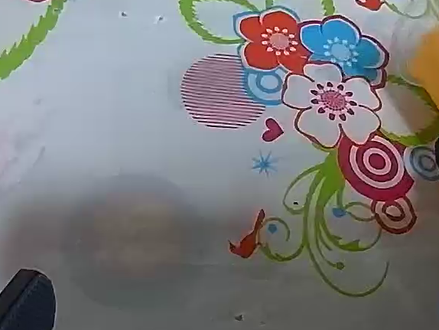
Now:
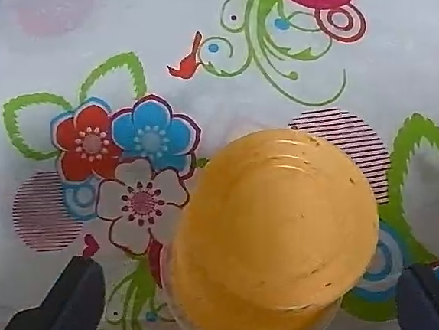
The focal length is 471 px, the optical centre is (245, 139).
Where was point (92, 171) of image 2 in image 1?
[279, 63]
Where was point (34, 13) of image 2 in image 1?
out of view
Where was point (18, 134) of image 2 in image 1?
[196, 19]
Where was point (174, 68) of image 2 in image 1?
[360, 0]
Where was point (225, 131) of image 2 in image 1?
[412, 58]
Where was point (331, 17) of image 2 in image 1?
out of view
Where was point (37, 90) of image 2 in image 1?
out of view
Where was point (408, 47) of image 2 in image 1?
out of view
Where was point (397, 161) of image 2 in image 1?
out of view
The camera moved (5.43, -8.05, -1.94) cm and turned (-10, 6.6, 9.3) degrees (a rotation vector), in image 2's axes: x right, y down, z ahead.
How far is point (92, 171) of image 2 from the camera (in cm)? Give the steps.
Same point in image 1: (279, 63)
Lens distortion: too large to triangulate
Depth ≈ 20.8 cm
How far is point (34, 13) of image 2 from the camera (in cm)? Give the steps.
Same point in image 1: out of view, so can't triangulate
Depth ≈ 24.4 cm
